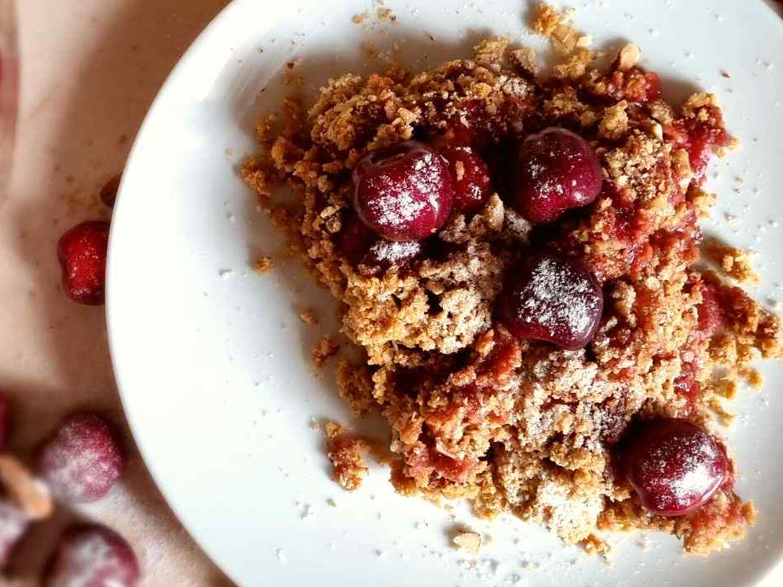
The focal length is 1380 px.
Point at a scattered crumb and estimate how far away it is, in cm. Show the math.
Position in the image: (345, 455)
Endpoints: (334, 420), (355, 489)
Apparent span = √((355 - 334)² + (489 - 420)²) = 72 px
Real span ≈ 1.7 cm
Depth = focal length · real span / apparent span = 1380 · 1.7 / 72 = 32.6 cm
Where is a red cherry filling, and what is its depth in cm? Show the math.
Position in the image: (673, 465)
Endpoints: (625, 443), (719, 485)
Apparent span = √((719 - 625)² + (485 - 443)²) = 103 px
Real span ≈ 2.3 cm
Depth = focal length · real span / apparent span = 1380 · 2.3 / 103 = 30.8 cm
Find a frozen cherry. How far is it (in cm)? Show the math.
Position in the image: (552, 300)
Endpoints: (505, 287), (601, 315)
Apparent span = √((601 - 505)² + (315 - 287)²) = 100 px
Real span ≈ 2.1 cm
Depth = focal length · real span / apparent span = 1380 · 2.1 / 100 = 29.0 cm
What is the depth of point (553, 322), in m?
0.294
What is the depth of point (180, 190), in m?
0.321
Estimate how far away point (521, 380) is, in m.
0.308
